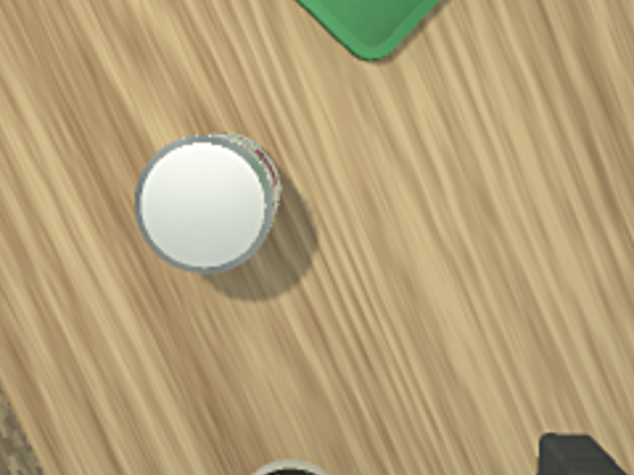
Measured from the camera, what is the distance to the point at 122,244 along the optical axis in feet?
1.648

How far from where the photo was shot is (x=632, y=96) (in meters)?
0.496

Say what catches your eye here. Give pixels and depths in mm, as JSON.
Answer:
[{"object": "can", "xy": [207, 201], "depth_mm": 378}]

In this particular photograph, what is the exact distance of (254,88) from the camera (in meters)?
0.491

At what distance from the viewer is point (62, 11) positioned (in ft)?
1.585

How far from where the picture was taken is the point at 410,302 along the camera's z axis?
51.0cm

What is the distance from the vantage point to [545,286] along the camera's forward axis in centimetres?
51.0

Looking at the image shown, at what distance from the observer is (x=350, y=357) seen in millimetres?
514
